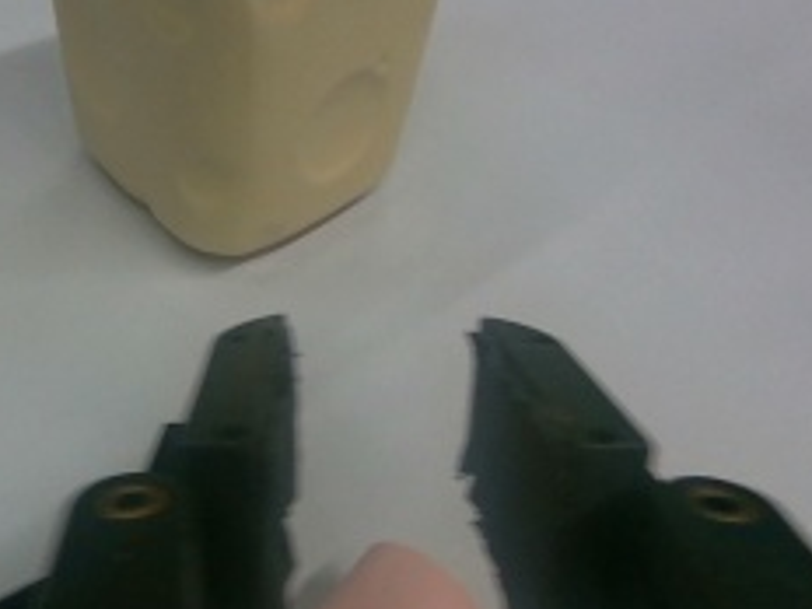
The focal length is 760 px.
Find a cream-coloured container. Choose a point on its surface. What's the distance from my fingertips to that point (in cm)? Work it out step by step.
Where the fingertips would meet: pixel (376, 408), depth ≈ 11.4 cm
Cream-coloured container: pixel (243, 40), depth ≈ 16.1 cm
Ahead = object depth - fingertip depth = 16.1 - 11.4 = 4.7 cm
Right of the fingertips ≈ -2.4 cm
Down from the fingertips ≈ -7.5 cm
Distance = sqrt(ahead^2 + right^2 + down^2) = sqrt(4.7^2 + (-2.4)^2 + (-7.5)^2) = 9.2 cm
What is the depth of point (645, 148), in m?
0.28
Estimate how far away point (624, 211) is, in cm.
26.2
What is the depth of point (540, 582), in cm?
8.0
